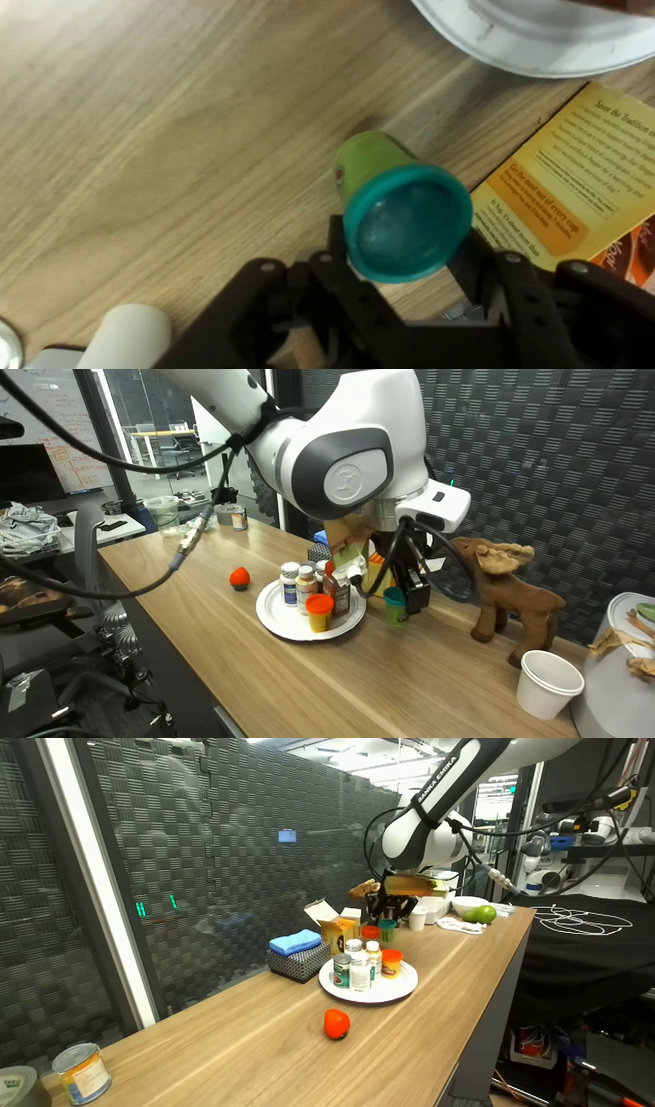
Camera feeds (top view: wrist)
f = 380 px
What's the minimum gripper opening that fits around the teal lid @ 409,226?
approximately 4.9 cm
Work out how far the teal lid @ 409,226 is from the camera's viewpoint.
approximately 14.9 cm
